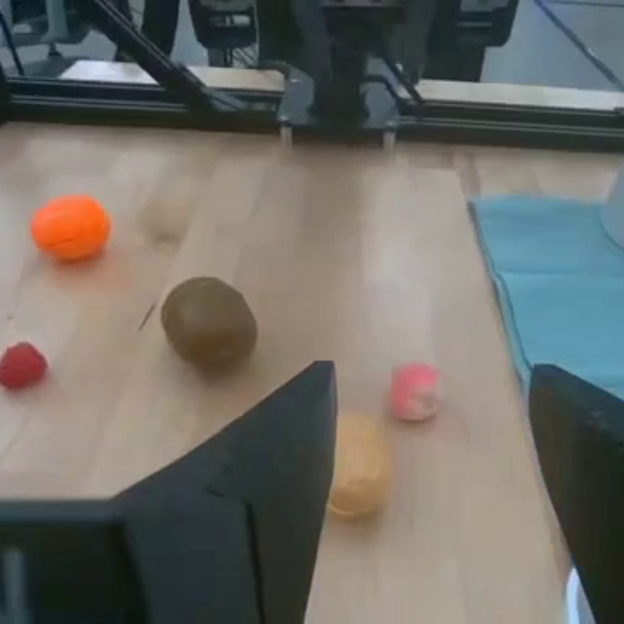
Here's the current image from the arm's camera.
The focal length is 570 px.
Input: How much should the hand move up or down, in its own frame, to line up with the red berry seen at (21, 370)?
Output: Down by 0.091 m.
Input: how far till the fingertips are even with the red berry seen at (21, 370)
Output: About 0.193 m.
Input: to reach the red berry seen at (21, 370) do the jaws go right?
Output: No.
